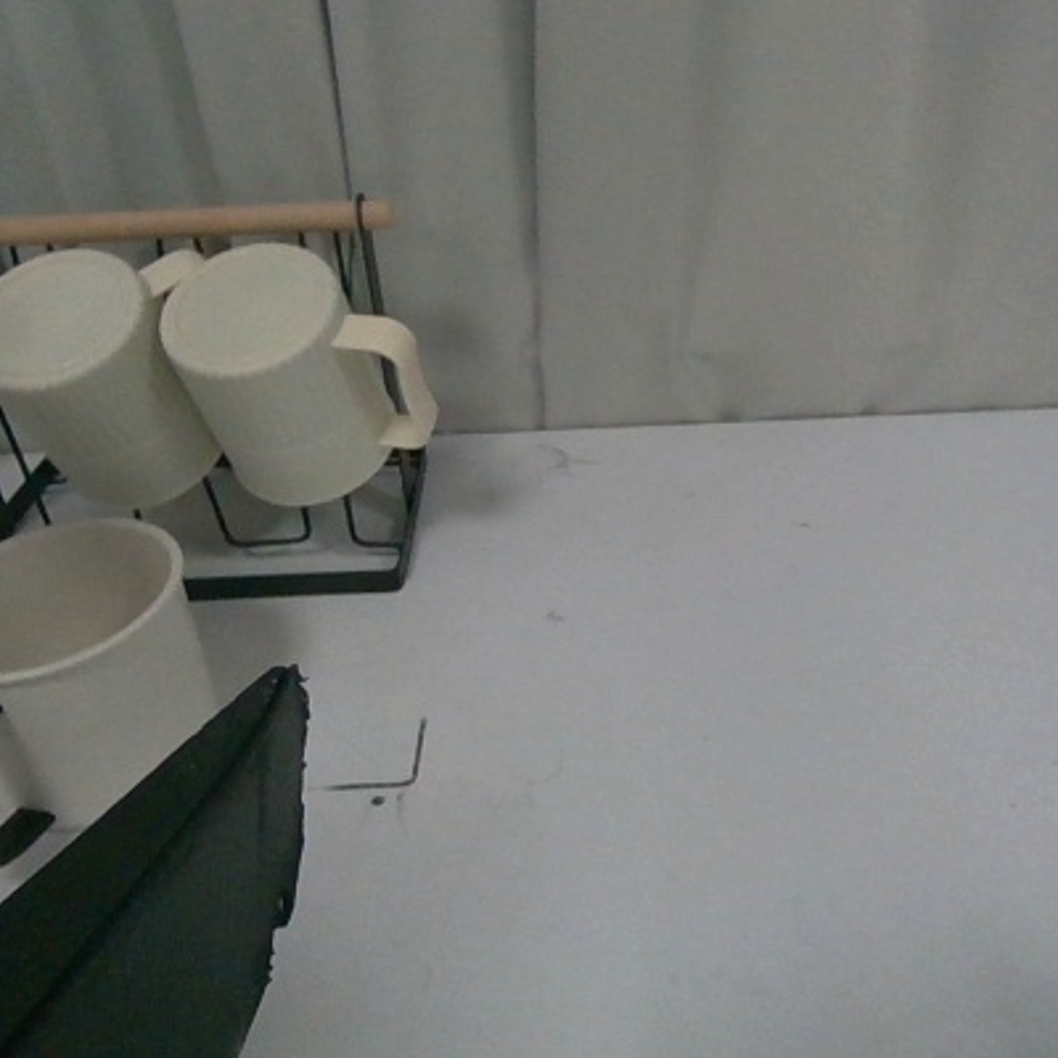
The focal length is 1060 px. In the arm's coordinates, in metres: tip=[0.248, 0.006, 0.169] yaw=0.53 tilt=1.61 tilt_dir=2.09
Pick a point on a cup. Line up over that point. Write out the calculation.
Cup: at (104, 699)
Spot straight below the gripper: below the image
Offset right in the image ≈ -0.189 m
Offset up in the image ≈ 0.203 m
Image right, in the arm's axes = (cos(yaw), sin(yaw)) = (cos(0.53), sin(0.53)) = (0.863, 0.506)
Image up, in the arm's axes = (-sin(yaw), cos(yaw)) = (-0.506, 0.863)
Move = offset right × image right + offset up × image up = -0.189 × (0.863, 0.506) + 0.203 × (-0.506, 0.863) = (-0.266, 0.080) m
New position = tip + move = (0.248, 0.006) + (-0.266, 0.080) = (-0.018, 0.086) m
Distance to move = √((-0.266)² + 0.080²) = 0.278 m
Lined up before the move (within 0.02 m)? 0.278 ≥ 0.02, so no
